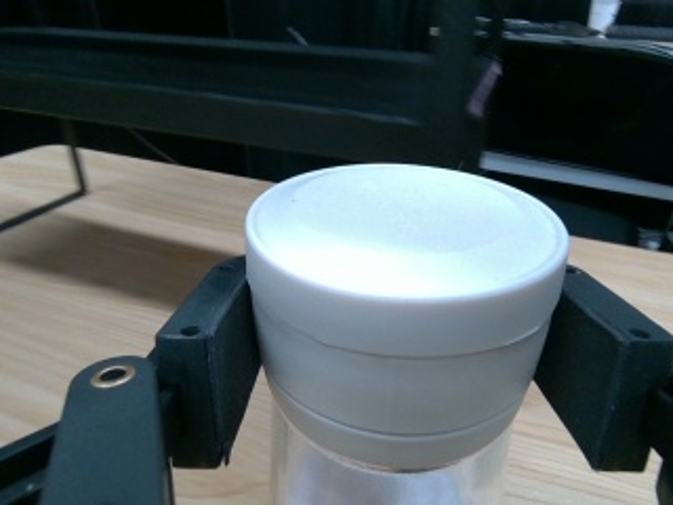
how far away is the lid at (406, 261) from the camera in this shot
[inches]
about 2.7 inches
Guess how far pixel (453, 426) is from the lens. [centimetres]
about 7.4 centimetres
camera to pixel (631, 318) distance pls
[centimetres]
about 7.2 centimetres
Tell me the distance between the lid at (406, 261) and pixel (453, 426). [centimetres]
about 2.9 centimetres
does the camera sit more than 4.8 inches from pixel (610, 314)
nope
